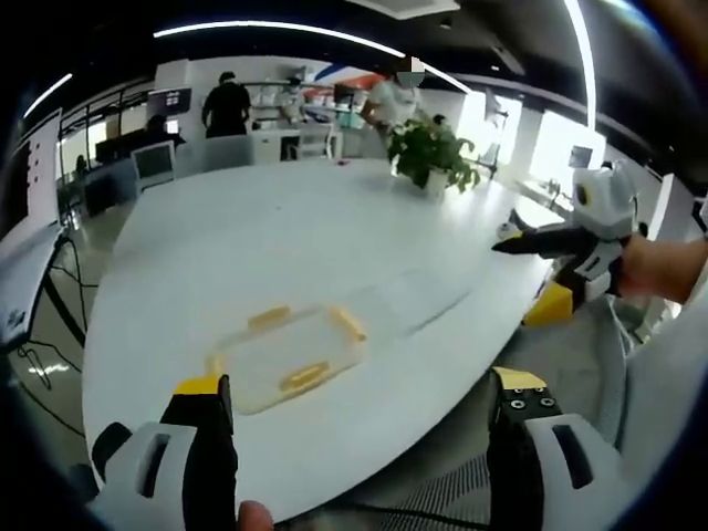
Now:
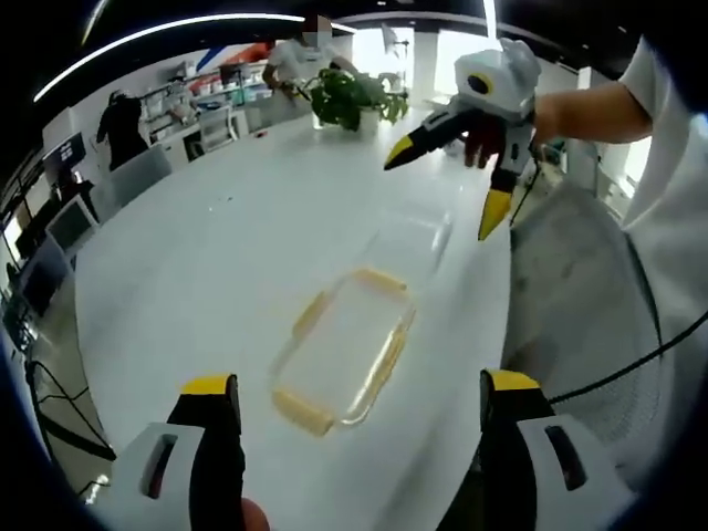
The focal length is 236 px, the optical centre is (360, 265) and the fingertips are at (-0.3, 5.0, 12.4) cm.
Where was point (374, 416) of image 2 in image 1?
[268, 416]
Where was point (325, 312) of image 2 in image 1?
[284, 327]
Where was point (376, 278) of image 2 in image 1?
[342, 320]
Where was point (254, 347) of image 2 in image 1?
[218, 324]
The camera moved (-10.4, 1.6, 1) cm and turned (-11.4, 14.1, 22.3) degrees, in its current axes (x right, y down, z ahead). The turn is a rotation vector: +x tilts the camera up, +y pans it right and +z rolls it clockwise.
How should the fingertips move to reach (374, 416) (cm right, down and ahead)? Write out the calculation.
Same point in image 1: (268, 416)
Lens distortion: too large to triangulate
Depth ≈ 19.1 cm
Right of the camera ≈ 1.3 cm
Down from the camera ≈ 14.4 cm
Offset = (right, down, depth) − fingertips = (1.3, 14.4, 19.1) − (-0.3, 5.0, 12.4) = (1.6, 9.4, 6.7) cm
Would the fingertips close on that exact spot? no
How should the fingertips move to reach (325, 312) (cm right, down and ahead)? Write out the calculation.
Same point in image 1: (284, 327)
Lens distortion: small
Without the rotation = (284, 327) rotated by (11.4, -14.1, -22.3) degrees = (243, 320)
Shift in x = 243 − 325 = -82 px
Pixels from centre = 243 − 360 = -117 px
Depth = (focal length × move right − pixels from centre × move ahead) / shift = (236 × (-10.4) − (-117) × 1) / (-82) = (-2454.4 − (-117)) / (-82) = -2337.4 / (-82) = 28.5 cm
Right of the camera = (x − centre x) × depth / focal length = (325 − 360) × 28.5 / 236 = -4.2 cm
Down from the camera = (y − centre y) × depth / focal length = (312 − 265) × 28.5 / 236 = 5.7 cm
Offset = (right, down, depth) − fingertips = (-4.2, 5.7, 28.5) − (-0.3, 5.0, 12.4) = (-3.9, 0.7, 16.1) cm
Would the fingertips close on that exact spot? no
